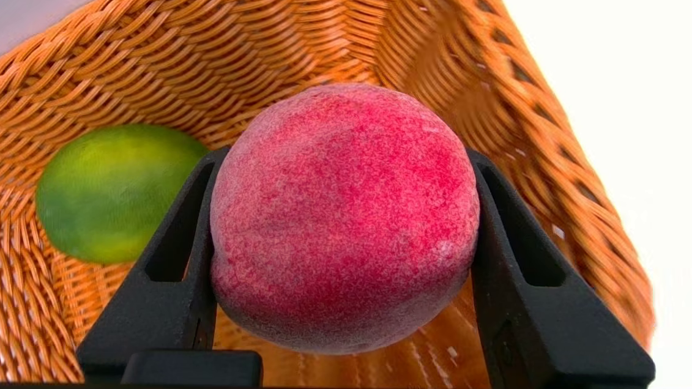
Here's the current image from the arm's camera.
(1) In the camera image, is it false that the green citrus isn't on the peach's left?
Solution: Yes
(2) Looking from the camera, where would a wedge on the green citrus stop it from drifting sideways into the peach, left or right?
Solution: Right
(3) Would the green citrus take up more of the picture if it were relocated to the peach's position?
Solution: Yes
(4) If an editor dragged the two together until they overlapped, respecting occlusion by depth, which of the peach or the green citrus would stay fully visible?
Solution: The peach
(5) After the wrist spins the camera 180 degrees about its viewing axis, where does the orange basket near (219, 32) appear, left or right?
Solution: Right
